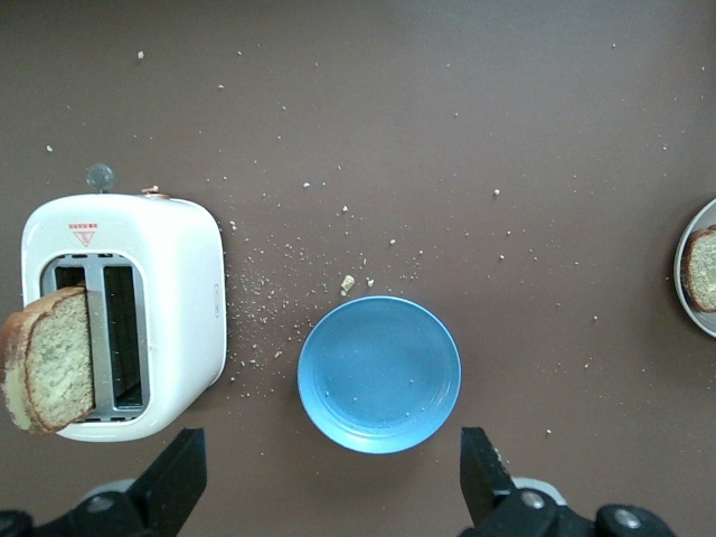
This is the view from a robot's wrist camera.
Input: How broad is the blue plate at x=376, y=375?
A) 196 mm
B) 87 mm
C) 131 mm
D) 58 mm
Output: A
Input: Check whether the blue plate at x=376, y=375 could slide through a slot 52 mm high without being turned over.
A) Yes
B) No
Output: A
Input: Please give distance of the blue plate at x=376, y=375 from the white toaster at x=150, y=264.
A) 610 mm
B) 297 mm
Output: B
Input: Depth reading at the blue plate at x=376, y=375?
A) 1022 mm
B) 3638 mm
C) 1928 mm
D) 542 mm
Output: D
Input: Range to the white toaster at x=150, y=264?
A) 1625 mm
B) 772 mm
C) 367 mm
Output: C
